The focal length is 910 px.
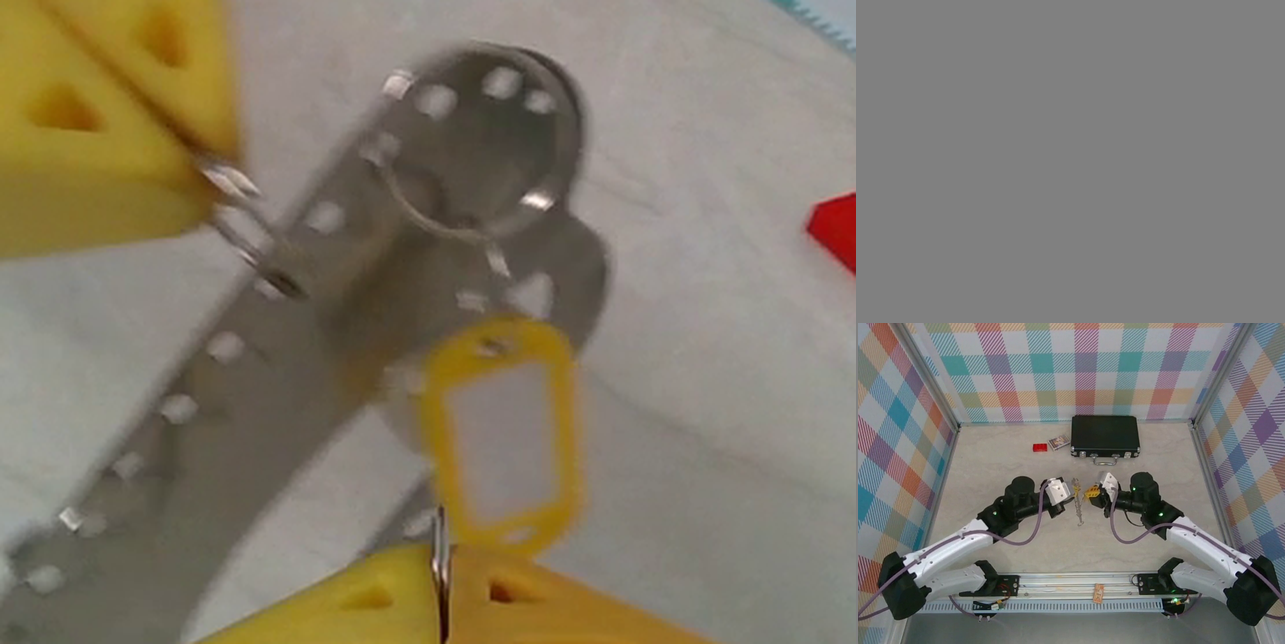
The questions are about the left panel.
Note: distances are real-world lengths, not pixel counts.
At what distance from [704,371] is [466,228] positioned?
341 mm

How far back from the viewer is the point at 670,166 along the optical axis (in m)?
0.544

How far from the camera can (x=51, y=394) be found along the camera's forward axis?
0.401 meters

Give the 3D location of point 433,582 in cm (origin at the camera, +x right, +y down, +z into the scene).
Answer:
(0.1, 2.3, 8.3)

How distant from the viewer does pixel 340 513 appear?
14.60 inches

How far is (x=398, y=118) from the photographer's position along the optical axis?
105mm

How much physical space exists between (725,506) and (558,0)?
1.437 ft

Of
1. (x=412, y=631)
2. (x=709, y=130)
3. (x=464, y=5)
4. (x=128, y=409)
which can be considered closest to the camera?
(x=412, y=631)

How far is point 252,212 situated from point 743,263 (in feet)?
1.435

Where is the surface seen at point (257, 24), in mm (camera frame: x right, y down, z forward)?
(-120, -210, 629)

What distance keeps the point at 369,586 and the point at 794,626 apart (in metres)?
0.315

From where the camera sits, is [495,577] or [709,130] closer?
[495,577]

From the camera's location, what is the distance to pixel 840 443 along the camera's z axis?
1.346 ft

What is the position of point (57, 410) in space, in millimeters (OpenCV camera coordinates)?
(-161, 38, 396)

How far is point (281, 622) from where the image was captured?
0.077 meters

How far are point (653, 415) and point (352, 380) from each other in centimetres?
31.6

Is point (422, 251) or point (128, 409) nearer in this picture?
point (422, 251)

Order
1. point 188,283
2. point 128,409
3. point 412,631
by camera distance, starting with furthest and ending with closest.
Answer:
point 188,283 → point 128,409 → point 412,631

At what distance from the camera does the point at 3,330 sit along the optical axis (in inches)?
16.72

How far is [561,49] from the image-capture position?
63.0cm

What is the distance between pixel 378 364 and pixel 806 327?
15.39 inches

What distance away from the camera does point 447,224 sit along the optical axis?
0.380 ft

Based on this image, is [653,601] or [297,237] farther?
[653,601]
